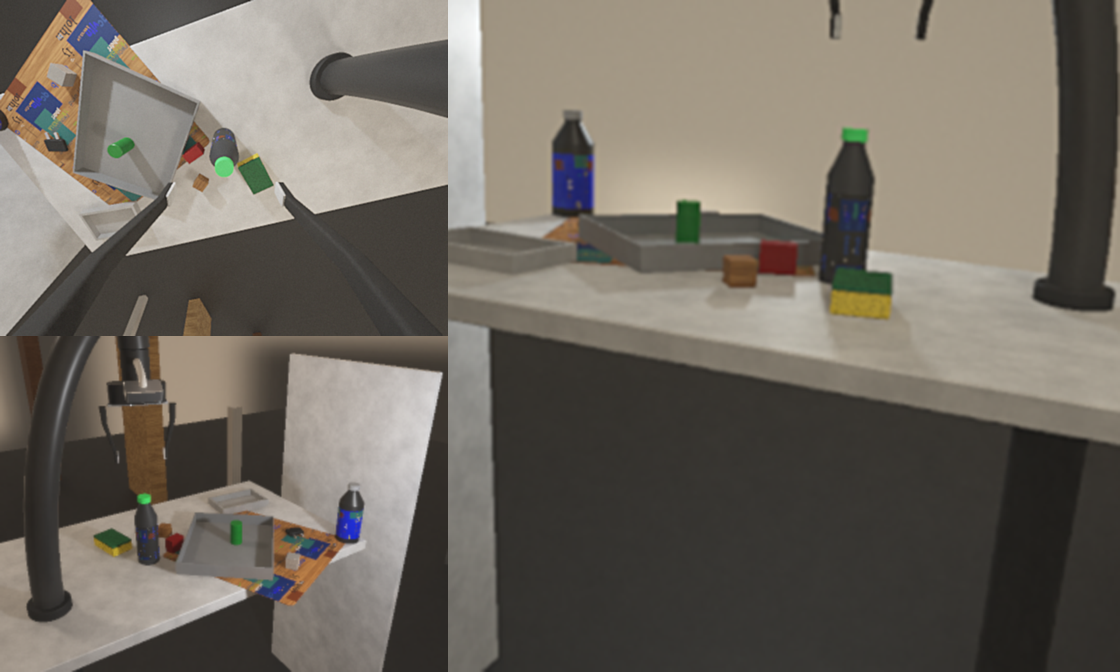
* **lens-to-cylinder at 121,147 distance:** 15.2 inches
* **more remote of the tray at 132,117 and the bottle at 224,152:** the tray
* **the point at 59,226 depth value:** 26.9 inches
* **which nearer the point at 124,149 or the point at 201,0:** the point at 124,149
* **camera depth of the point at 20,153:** 17.9 inches
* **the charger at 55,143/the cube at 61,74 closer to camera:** the cube
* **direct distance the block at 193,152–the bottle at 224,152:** 5.4 inches
